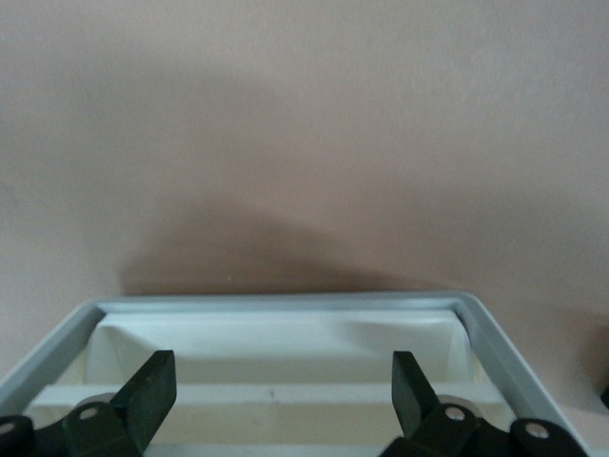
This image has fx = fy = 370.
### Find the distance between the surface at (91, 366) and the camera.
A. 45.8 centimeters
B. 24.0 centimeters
B

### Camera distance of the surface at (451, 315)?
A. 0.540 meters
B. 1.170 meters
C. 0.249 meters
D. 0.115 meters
C

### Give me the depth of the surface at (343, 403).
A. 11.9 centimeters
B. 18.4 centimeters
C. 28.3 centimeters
B

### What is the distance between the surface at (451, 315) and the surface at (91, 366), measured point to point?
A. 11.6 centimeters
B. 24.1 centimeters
B

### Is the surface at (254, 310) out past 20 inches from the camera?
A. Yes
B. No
B

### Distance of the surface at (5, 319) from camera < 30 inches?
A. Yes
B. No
A

